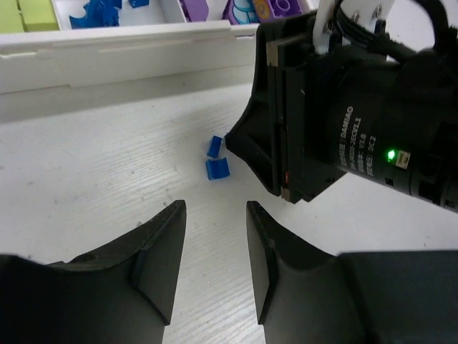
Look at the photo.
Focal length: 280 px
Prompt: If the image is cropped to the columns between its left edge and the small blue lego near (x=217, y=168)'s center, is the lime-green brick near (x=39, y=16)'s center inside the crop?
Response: yes

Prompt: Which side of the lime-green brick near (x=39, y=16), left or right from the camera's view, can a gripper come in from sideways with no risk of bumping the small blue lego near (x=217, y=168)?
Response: left

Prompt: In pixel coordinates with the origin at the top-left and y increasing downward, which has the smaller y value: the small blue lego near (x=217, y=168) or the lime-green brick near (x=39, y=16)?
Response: the lime-green brick

